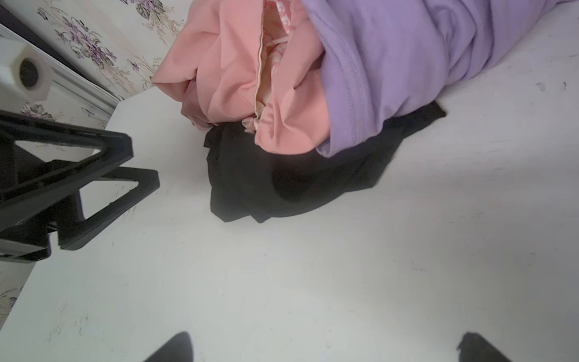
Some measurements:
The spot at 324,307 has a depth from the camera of 19.5 centimetres.
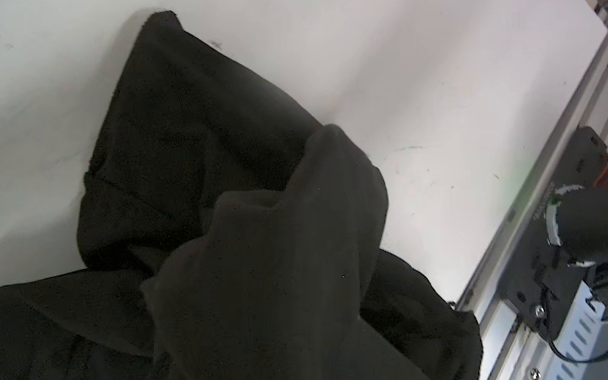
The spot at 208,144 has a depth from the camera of 26.4 centimetres.
